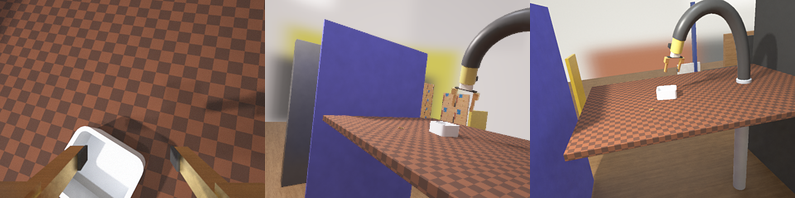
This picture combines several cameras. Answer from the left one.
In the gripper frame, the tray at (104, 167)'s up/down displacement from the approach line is seven centimetres down.
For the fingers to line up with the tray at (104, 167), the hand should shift four centimetres left.
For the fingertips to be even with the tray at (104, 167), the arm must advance twelve centimetres.
